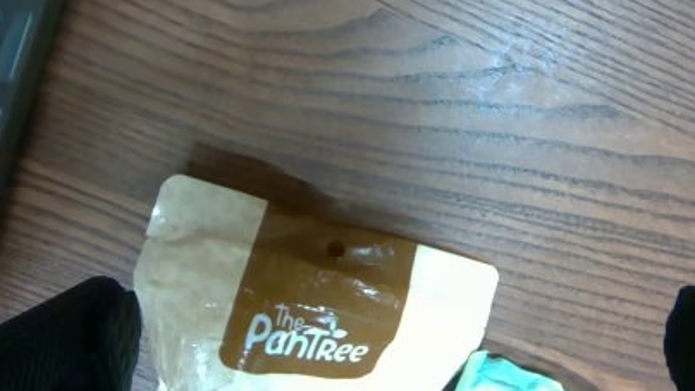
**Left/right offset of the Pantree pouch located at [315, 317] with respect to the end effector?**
Around 32 mm left.

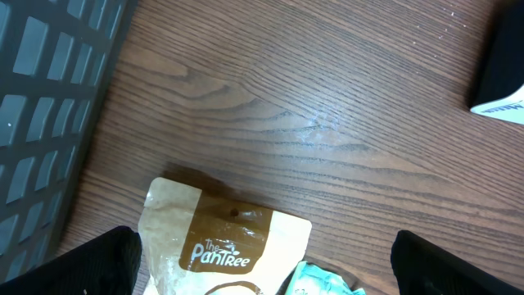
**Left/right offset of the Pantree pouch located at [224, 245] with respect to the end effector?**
Around 32 mm left.

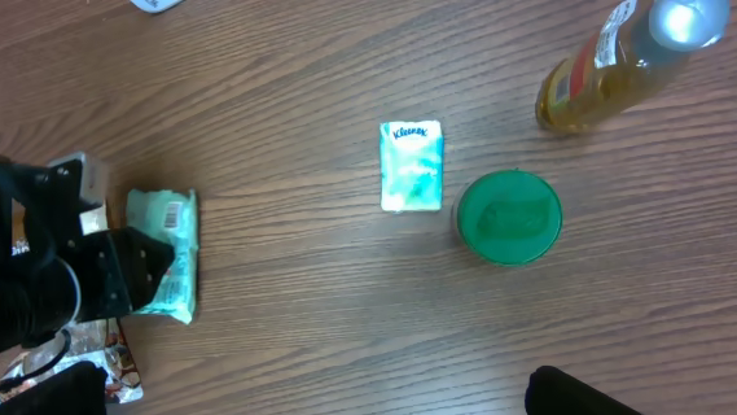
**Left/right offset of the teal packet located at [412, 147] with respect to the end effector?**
Around 69 mm right.

